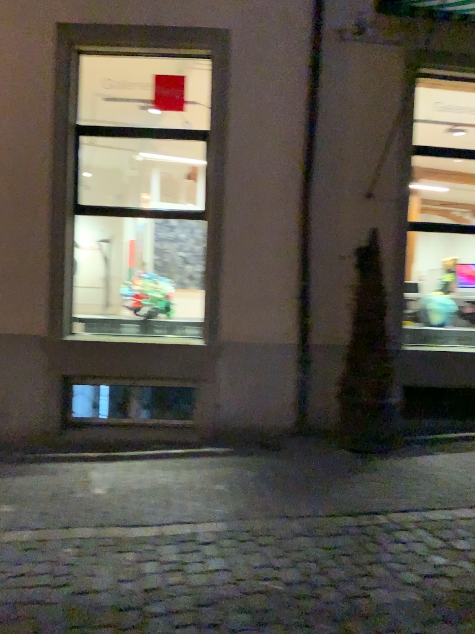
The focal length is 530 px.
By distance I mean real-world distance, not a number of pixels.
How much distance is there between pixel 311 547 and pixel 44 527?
1806mm

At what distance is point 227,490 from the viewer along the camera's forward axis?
422 cm

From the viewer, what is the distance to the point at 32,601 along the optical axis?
265 cm

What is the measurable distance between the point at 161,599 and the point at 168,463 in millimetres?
2255

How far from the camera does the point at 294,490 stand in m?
4.19

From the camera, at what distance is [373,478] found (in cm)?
440

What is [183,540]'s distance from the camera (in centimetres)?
336

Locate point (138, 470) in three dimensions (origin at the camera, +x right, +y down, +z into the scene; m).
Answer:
(-0.88, 1.44, 4.71)

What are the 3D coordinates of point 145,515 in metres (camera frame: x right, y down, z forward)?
(-0.65, 1.47, 3.76)

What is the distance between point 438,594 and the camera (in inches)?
105

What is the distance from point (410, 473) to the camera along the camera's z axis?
4473 mm

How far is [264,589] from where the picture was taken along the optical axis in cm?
273

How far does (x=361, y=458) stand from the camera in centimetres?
488

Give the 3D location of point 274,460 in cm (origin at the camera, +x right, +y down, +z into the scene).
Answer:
(35, 139, 487)
